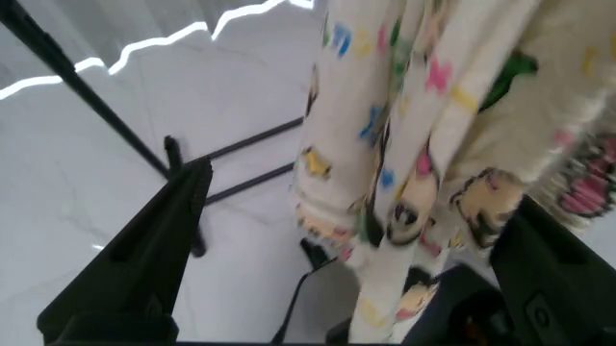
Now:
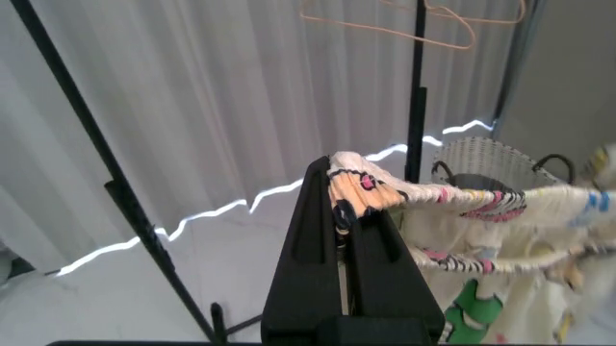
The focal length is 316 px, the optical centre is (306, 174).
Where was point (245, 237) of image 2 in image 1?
[206, 68]
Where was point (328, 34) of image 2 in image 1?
out of view
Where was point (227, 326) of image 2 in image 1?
[186, 160]
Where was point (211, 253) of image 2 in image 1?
[164, 85]
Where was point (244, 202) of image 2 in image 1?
[204, 26]
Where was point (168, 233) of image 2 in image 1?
[107, 65]
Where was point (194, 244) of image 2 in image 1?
[143, 76]
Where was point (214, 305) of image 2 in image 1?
[167, 138]
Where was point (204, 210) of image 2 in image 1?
[151, 36]
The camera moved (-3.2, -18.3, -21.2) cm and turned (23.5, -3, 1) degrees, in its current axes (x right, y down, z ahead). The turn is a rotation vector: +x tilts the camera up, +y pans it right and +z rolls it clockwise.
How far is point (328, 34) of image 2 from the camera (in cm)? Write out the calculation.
Match in image 1: out of view, so can't triangulate
Depth by eye ≈ 135.1 cm
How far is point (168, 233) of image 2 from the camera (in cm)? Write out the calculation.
Match in image 1: (107, 65)
Lens distortion: small
Without the rotation = (107, 65) rotated by (-23.5, 3, -1) degrees = (138, 203)
Disparity in x = 138 - 168 = -30 px
Pixels from centre = 138 - 306 = -168 px
Depth = (focal length · move right - pixels from centre · move ahead) / disparity = (316 · (-3.2) - (-168) · (-21.2)) / (-30) = (-1011.2 - 3561.6) / (-30) = -4572.8 / (-30) = 152.4 cm
